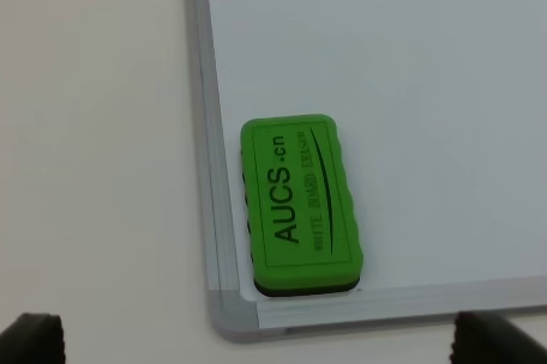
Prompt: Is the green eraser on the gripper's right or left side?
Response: With the gripper as reference, the green eraser sits to the right.

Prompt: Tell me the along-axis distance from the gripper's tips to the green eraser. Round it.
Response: Ignoring sideways offset, the green eraser is ahead of the fingertips along the approach axis by 26 cm.

